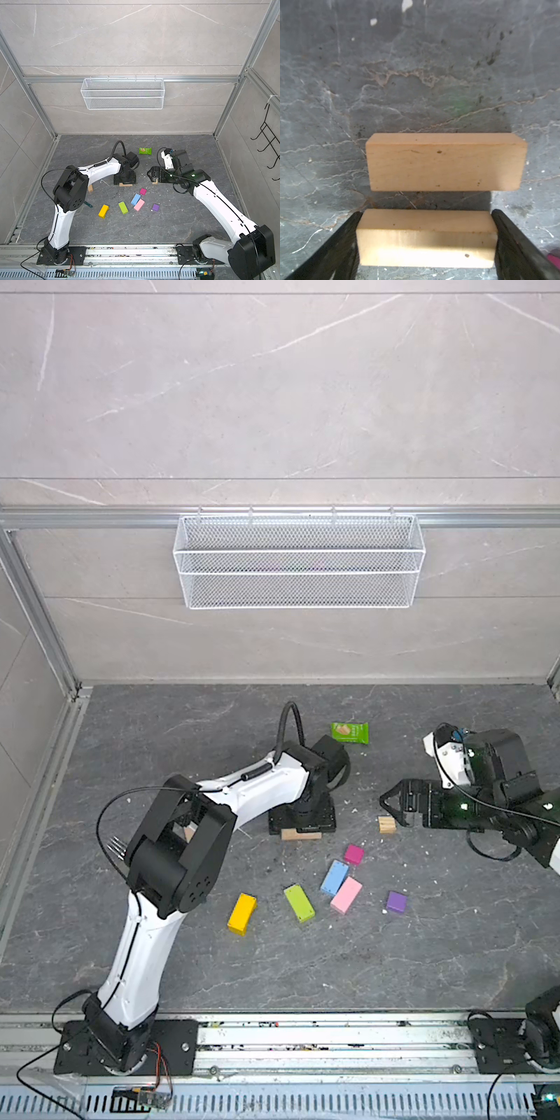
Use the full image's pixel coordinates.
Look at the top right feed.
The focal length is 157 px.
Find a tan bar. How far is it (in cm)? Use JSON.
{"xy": [426, 252], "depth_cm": 8.0}
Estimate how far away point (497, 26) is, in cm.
7.1
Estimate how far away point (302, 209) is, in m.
0.10
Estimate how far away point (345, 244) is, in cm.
7.7
